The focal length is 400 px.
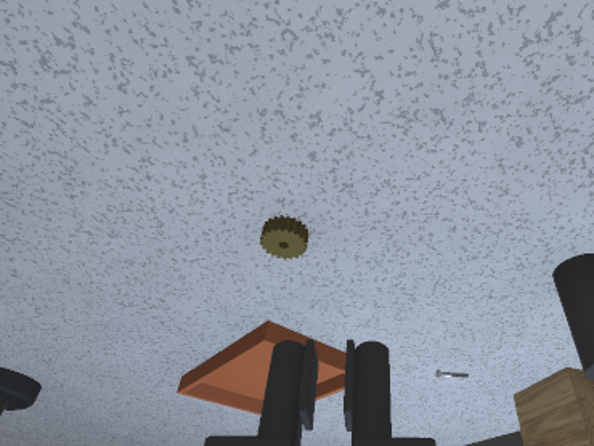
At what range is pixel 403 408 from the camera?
0.43m

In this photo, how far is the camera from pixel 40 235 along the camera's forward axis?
266mm

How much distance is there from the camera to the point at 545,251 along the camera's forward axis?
213 millimetres

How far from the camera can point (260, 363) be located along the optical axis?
14.41 inches

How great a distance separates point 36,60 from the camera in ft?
0.60

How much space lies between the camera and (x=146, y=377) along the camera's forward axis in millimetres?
427

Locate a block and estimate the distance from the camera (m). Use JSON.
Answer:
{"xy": [572, 422], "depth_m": 0.291}

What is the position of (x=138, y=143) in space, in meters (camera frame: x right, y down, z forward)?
(-0.068, -0.034, 0.204)

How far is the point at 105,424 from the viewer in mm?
574

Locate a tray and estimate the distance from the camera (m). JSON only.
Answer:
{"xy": [252, 369], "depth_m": 0.379}

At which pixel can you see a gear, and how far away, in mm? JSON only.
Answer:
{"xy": [284, 238], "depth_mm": 221}

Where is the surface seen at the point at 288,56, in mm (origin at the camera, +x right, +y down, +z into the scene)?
(0, -61, 161)

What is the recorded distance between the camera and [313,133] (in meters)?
0.18

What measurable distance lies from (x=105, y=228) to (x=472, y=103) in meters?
0.21
